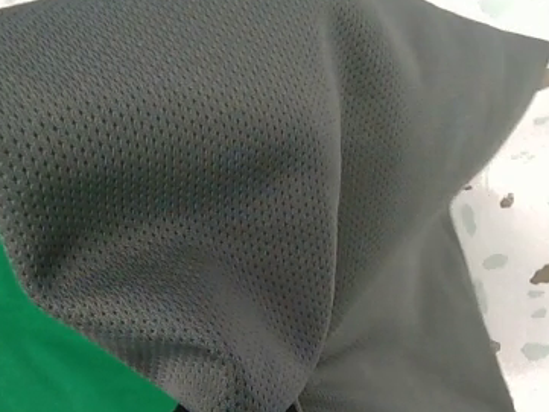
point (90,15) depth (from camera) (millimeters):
102
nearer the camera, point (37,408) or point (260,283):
point (260,283)
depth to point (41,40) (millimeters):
97
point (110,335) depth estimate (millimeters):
95
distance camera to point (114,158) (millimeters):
92
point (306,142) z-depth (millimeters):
106
